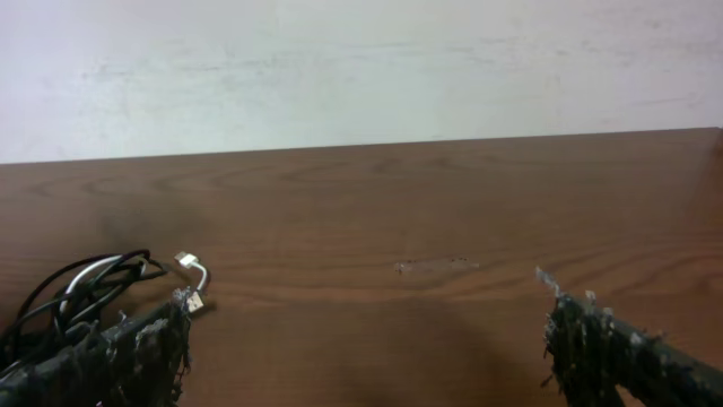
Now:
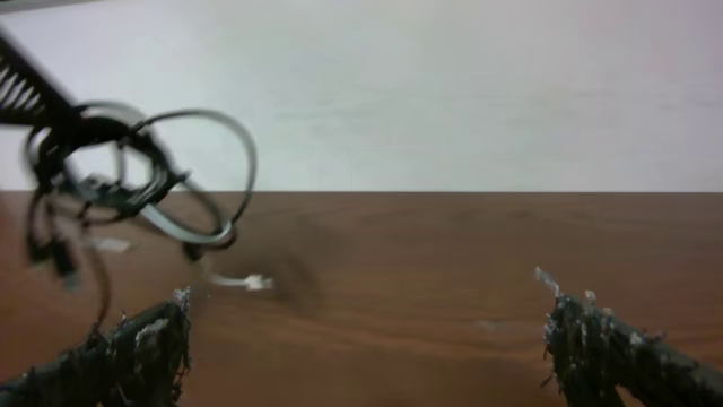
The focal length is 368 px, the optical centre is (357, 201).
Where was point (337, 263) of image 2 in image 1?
[254, 223]
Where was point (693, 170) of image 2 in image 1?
[583, 113]
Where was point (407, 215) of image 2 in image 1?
[327, 170]
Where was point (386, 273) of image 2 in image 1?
[306, 227]
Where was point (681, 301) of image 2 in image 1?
[571, 228]
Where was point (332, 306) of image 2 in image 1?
[250, 266]
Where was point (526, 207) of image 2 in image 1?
[442, 155]
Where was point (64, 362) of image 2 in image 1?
on the gripper
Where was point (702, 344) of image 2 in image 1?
[585, 262]
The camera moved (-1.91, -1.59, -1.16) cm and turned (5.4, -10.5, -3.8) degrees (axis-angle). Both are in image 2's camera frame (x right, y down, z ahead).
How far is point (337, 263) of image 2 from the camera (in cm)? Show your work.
Match in image 1: (254, 223)
Lens distortion: small
Corrected for the turn = (254, 223) rotated by (-5.4, 10.5, 3.8) degrees = (321, 252)
Parallax in x = 321 − 337 = -16 px
Pixels from centre = 321 − 357 = -36 px
Depth = (focal length × move right − pixels from centre × move ahead) / parallax = (368 × (-1.91) − (-36) × (-1.16)) / (-16) = (-702.88 − 41.76) / (-16) = -744.64 / (-16) = 46.5 cm
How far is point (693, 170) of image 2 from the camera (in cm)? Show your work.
Match in image 1: (583, 113)
Lens distortion: small
Corrected for the turn = (583, 113) rotated by (-5.4, 10.5, 3.8) degrees = (689, 158)
Parallax in y = 158 − 170 = -12 px
Pixels from centre = 158 − 201 = -43 px
Depth = (focal length × move down − pixels from centre × move ahead) / parallax = (368 × (-1.59) − (-43) × (-1.16)) / (-12) = (-585.12 − 49.88) / (-12) = -635 / (-12) = 52.9 cm
